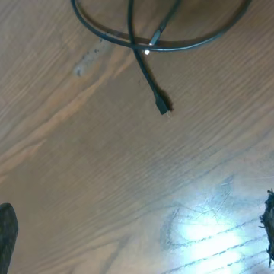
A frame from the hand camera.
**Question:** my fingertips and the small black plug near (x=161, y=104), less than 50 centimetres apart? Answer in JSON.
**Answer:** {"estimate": true}

